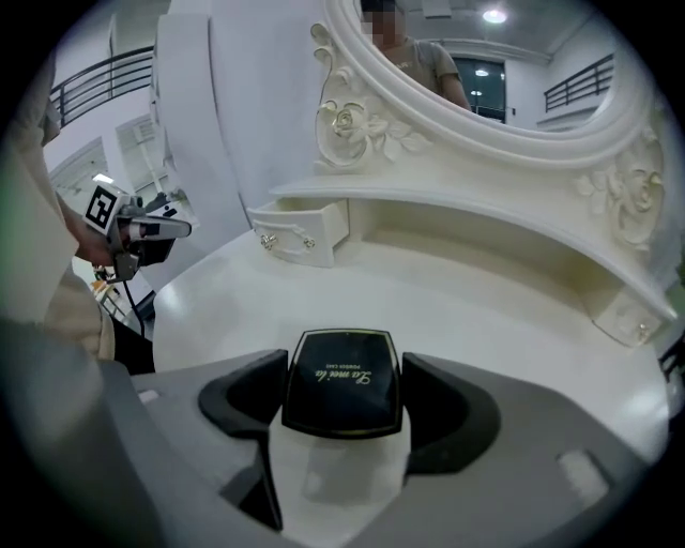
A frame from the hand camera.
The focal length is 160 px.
- Compared with the spot at (328, 277), is the black makeup compact at (343, 387) farther from the camera?
- nope
- How far back from the spot at (294, 250) is the spot at (201, 273) along the optical axis, in cm?
- Along the optical axis, the spot at (201, 273) lies beyond the spot at (294, 250) by 4.3 cm.
- depth from camera for the spot at (324, 277)
Answer in cm.
- The depth of the spot at (324, 277) is 19.9 cm.
- which of the spot at (352, 324) and the spot at (354, 256) does the camera see from farther away
- Between the spot at (352, 324) and the spot at (354, 256), the one lying at greater depth is the spot at (354, 256).
- What is the distance between the camera and the spot at (297, 365), in cm?
- From the viewpoint of this photo, the spot at (297, 365) is 9.8 cm away.
- Quick check: how far is the black makeup compact at (343, 387) from the spot at (352, 324), in cm?
- The direct distance between the black makeup compact at (343, 387) and the spot at (352, 324) works out to 5.9 cm.
